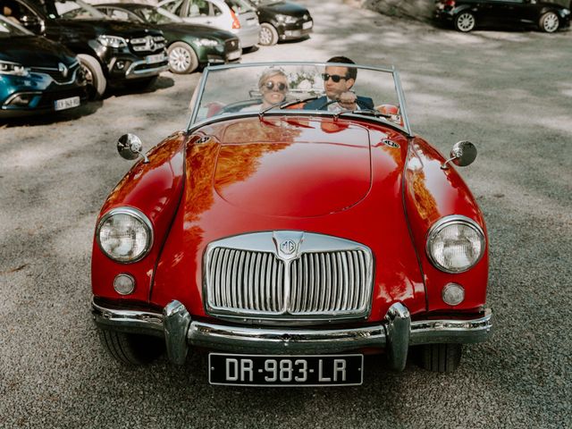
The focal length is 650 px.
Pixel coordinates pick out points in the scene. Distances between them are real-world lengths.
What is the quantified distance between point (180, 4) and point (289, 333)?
43.7ft

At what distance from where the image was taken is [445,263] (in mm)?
2898

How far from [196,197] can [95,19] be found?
911 cm

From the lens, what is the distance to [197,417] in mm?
2982

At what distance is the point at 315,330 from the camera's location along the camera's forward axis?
9.11 feet

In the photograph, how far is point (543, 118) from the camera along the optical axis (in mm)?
9445

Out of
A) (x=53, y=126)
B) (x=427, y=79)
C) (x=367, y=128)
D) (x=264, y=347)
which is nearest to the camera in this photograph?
(x=264, y=347)

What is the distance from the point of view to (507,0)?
798 inches

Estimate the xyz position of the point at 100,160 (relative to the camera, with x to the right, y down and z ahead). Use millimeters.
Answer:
(-2078, -606, 7297)

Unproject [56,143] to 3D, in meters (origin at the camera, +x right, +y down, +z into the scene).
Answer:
(-2.83, -0.88, 8.03)

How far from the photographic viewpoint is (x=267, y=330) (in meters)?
2.77

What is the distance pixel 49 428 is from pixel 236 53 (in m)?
11.3

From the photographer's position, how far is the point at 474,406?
305 centimetres

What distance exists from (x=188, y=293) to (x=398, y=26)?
20644mm

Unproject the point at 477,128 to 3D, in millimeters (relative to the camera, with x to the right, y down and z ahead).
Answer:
(2619, -1178, 8898)

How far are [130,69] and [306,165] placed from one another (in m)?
7.98

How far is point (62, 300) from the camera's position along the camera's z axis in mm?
4113

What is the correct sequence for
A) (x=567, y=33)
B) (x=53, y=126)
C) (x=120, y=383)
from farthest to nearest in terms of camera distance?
(x=567, y=33)
(x=53, y=126)
(x=120, y=383)

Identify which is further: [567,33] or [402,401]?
[567,33]

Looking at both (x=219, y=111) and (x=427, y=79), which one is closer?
(x=219, y=111)

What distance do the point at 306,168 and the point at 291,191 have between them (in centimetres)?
26

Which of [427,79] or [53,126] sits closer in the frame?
[53,126]

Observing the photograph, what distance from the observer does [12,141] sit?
804 centimetres
